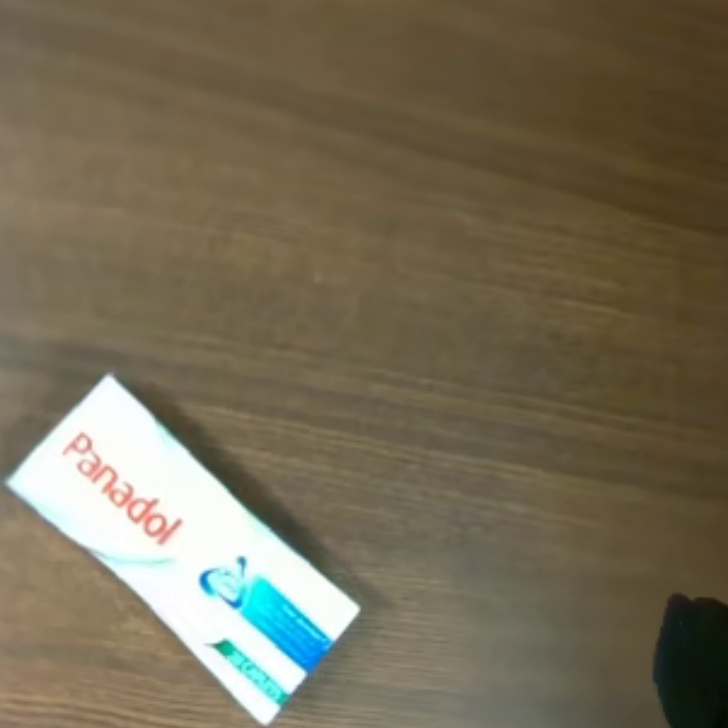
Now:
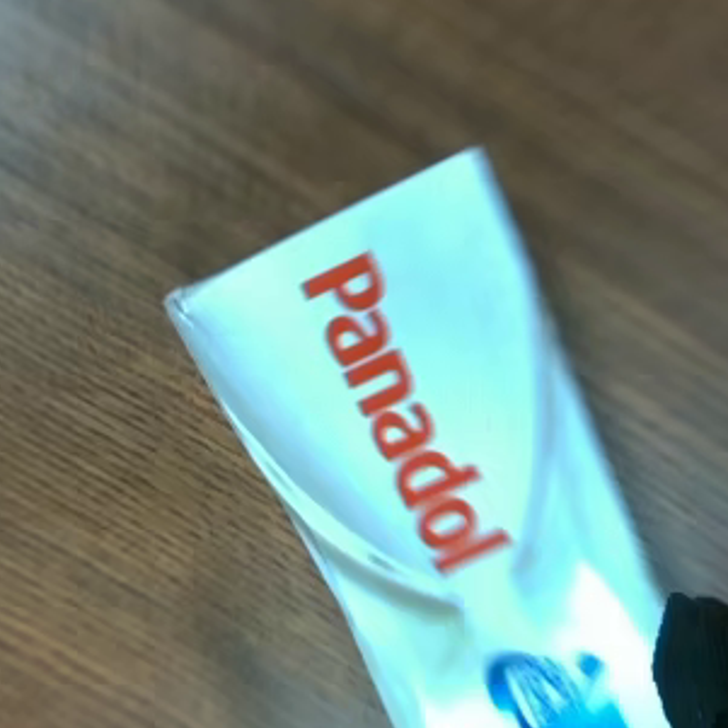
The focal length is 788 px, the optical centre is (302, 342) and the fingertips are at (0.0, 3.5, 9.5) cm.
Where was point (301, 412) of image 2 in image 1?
[76, 503]
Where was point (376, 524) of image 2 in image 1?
[124, 537]
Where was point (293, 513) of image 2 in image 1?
[89, 549]
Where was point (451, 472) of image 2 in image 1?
[147, 503]
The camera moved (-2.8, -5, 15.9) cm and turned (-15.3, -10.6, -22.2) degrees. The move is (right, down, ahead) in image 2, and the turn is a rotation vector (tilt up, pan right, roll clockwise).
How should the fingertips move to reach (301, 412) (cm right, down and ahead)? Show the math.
Same point in image 1: (76, 503)
Lens distortion: small
With the camera's turn undone = (76, 503) rotated by (15.3, 10.6, 22.2) degrees = (224, 227)
Disparity in y = 227 - 412 = -185 px
Pixels from centre = 227 - 342 = -115 px
Depth = (focal length · move down - pixels from centre · move ahead) / disparity = (788 · (-5) - (-115) · 15.9) / (-185) = (-3940 - (-1828.5)) / (-185) = -2111.5 / (-185) = 11.4 cm
Right of the camera = (x - centre x) · depth / focal length = (301 - 302) · 11.4 / 788 = 0.0 cm
Down from the camera = (y - centre y) · depth / focal length = (412 - 342) · 11.4 / 788 = 1.0 cm
From the fingertips = (right, down, depth) - fingertips = (0.0, 1.0, 11.4) - (0.0, 3.5, 9.5) = (0.0, -2.5, 1.9) cm
Would the fingertips close on that exact spot? no
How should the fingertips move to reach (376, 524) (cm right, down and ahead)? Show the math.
Same point in image 1: (124, 537)
Lens distortion: small
With the camera's turn undone = (124, 537) rotated by (15.3, 10.6, 22.2) degrees = (254, 275)
Disparity in y = 275 - 524 = -249 px
Pixels from centre = 275 - 342 = -67 px
Depth = (focal length · move down - pixels from centre · move ahead) / disparity = (788 · (-5) - (-67) · 15.9) / (-249) = (-3940 - (-1065.3)) / (-249) = -2874.7 / (-249) = 11.5 cm
Right of the camera = (x - centre x) · depth / focal length = (376 - 302) · 11.5 / 788 = 1.1 cm
Down from the camera = (y - centre y) · depth / focal length = (524 - 342) · 11.5 / 788 = 2.7 cm
From the fingertips = (right, down, depth) - fingertips = (1.1, 2.7, 11.5) - (0.0, 3.5, 9.5) = (1.1, -0.8, 2.0) cm
Would the fingertips close on that exact spot? no
